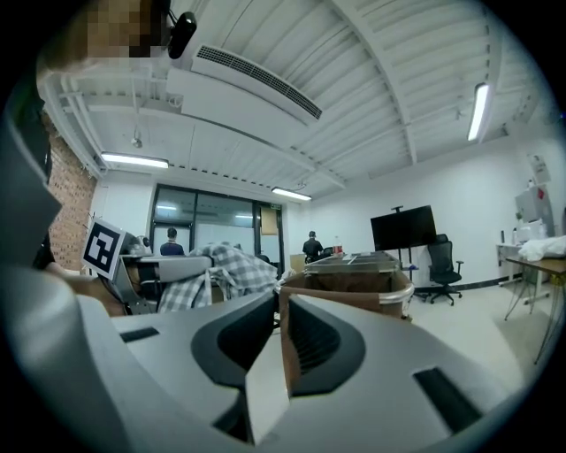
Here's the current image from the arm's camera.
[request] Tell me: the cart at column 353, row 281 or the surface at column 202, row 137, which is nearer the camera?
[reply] The cart at column 353, row 281
